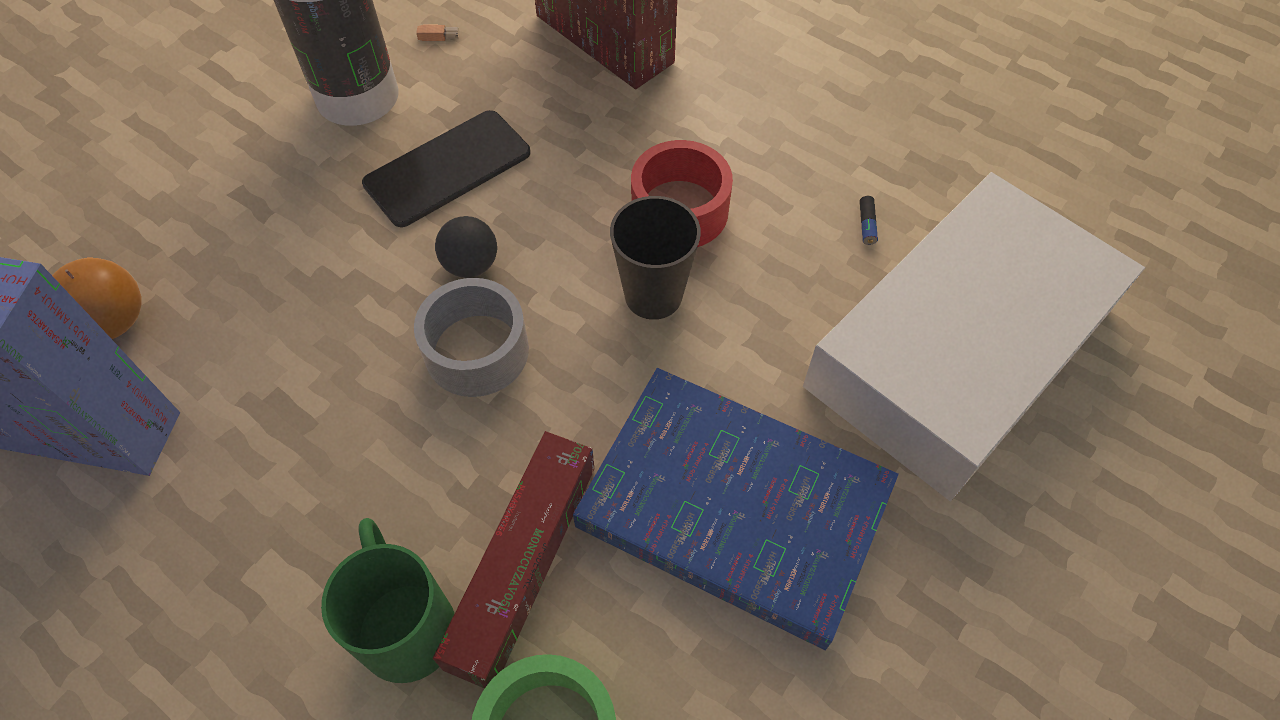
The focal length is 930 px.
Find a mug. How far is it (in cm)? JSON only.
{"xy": [386, 608], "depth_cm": 71.7}
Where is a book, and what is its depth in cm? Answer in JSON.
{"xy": [738, 506], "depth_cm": 73.3}
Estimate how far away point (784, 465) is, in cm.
75.0
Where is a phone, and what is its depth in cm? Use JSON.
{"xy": [445, 168], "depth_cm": 93.6}
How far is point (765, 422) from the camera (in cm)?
77.0
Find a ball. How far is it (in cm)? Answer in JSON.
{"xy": [466, 246], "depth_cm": 83.4}
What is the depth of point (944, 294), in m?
0.784
